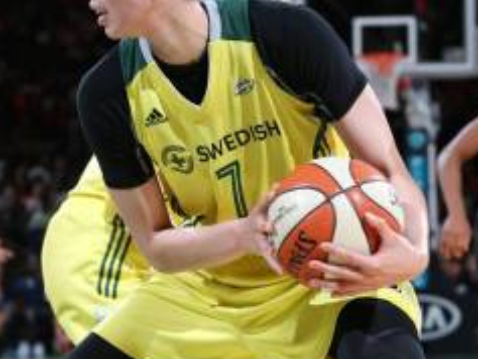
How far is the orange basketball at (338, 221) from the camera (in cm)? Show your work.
Opposite edges: (269, 241), (394, 189)
True size: about 27.6 cm
Size in pixels = sqrt((394 - 269)^2 + (241 - 189)^2) = 135 px
Focal length: about 1750 px
Distance = focal length * true size / size in pixels = 1750 * 27.6 / 135 = 357.8 cm
